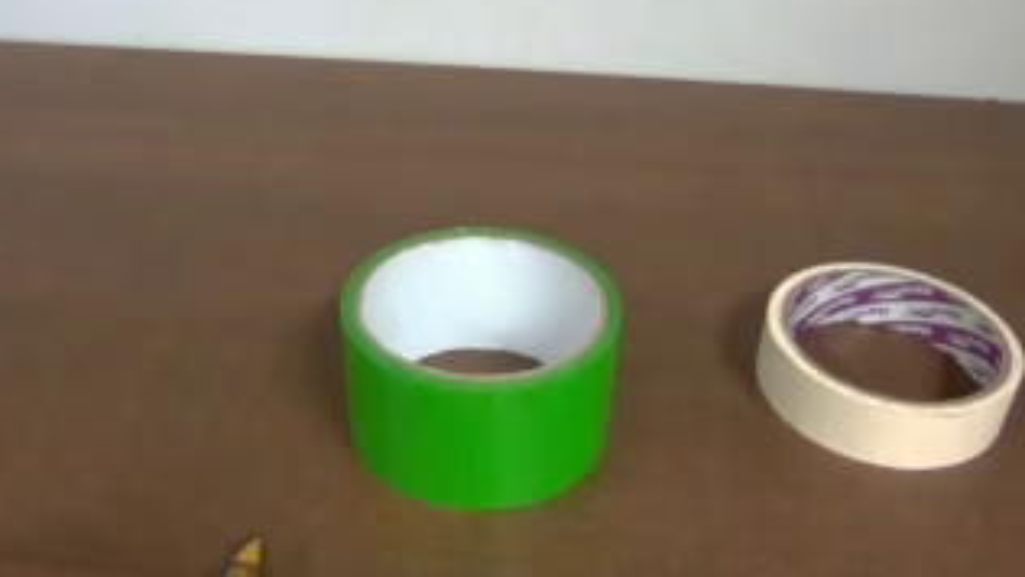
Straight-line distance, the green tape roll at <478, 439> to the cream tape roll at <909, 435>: 14.5 centimetres.
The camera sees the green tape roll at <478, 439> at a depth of 31.4 centimetres.
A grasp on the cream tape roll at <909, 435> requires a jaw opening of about 8.5 centimetres.
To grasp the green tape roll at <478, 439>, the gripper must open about 8.2 centimetres.
